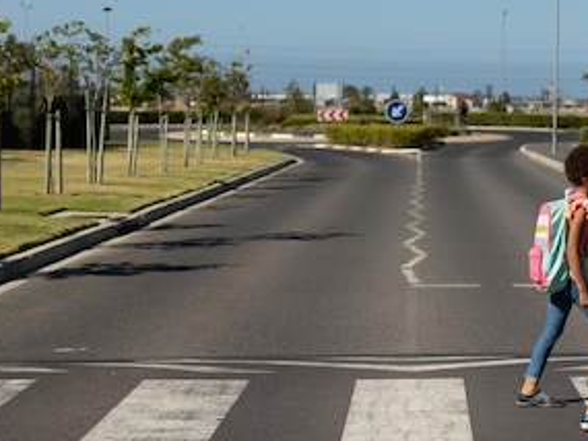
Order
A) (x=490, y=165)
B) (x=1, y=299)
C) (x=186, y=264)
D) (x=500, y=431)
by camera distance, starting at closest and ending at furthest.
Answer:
(x=500, y=431)
(x=1, y=299)
(x=186, y=264)
(x=490, y=165)

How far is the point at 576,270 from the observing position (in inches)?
338

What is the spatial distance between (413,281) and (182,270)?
2754 mm

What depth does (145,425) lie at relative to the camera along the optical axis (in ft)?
27.9

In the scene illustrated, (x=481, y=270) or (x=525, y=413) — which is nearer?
(x=525, y=413)

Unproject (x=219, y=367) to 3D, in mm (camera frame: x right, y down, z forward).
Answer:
(-504, 1006, 10481)

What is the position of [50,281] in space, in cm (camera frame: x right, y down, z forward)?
(-251, 63, 1599)

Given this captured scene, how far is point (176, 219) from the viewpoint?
82.8 feet

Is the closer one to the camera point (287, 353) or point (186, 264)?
point (287, 353)

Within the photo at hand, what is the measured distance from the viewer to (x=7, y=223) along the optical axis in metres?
21.5

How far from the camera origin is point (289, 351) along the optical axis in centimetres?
1118

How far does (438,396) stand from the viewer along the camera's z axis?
926 cm

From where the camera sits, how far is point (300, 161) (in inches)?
2055

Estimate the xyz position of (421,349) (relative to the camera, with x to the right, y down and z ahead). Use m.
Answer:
(0.94, 0.95, 11.23)

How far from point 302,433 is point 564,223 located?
193cm

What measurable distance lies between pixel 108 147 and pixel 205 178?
24251mm

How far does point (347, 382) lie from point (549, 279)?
1.69 m

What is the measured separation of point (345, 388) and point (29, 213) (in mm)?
14765

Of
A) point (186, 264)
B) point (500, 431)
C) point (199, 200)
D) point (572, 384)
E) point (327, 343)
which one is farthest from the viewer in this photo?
point (199, 200)

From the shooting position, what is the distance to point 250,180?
39103 mm

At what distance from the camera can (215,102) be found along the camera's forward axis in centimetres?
5295

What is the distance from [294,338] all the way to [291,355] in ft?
2.70

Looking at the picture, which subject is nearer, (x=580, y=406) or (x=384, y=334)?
(x=580, y=406)
